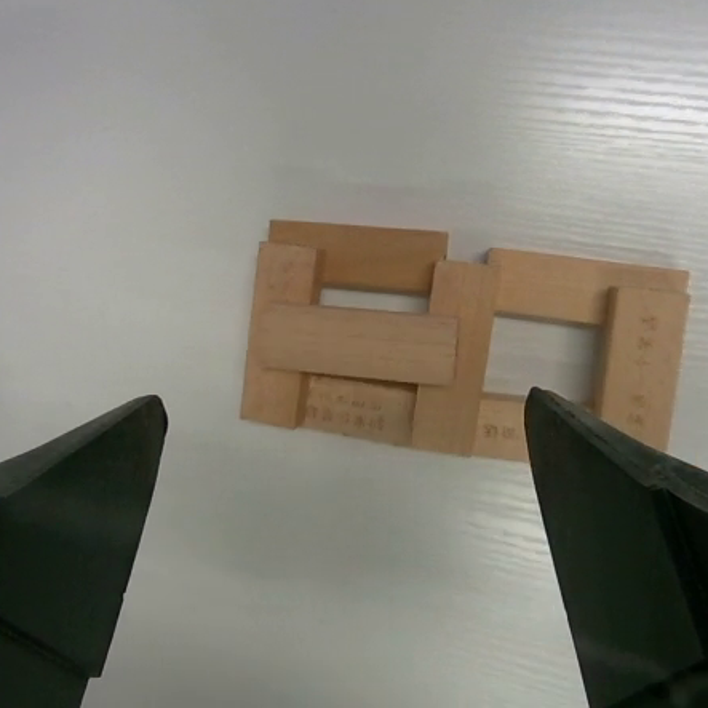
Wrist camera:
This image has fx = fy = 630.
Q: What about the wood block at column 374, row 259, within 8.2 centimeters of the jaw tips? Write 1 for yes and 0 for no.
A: 0
